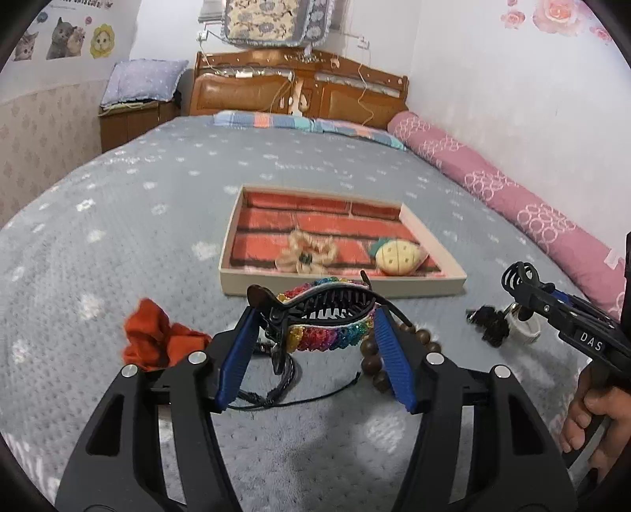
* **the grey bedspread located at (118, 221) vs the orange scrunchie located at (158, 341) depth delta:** 0.16 m
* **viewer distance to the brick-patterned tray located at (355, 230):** 0.42 m
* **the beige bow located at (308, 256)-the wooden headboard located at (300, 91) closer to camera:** the beige bow
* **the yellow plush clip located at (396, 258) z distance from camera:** 0.31 m
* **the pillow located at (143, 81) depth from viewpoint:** 1.10 m
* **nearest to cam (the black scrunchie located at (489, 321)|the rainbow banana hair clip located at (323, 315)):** the rainbow banana hair clip
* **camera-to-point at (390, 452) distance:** 0.14 m
